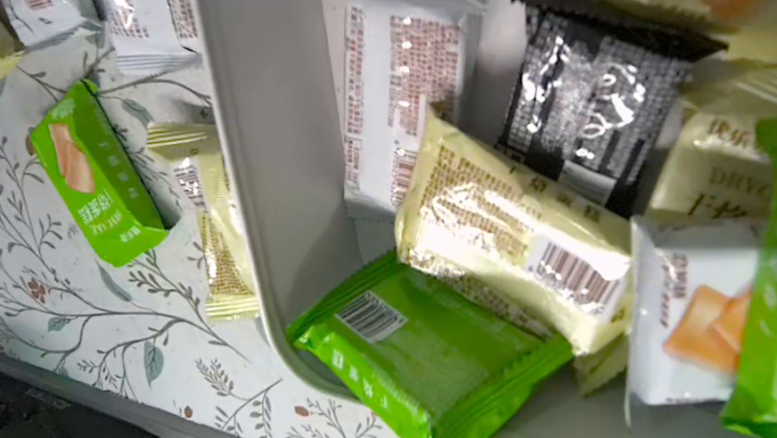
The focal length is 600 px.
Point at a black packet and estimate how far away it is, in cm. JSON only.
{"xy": [607, 63], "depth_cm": 14.9}
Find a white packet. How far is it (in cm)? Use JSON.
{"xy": [411, 26], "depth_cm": 17.6}
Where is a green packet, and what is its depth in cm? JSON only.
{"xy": [422, 353], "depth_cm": 17.1}
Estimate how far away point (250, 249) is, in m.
0.177
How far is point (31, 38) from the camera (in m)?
0.269
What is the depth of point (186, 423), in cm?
35.1
